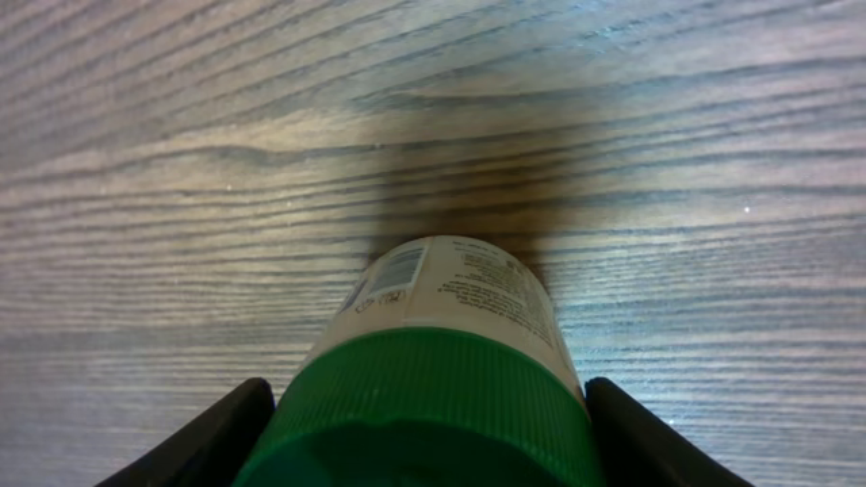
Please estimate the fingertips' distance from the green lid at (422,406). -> 0.037 metres.
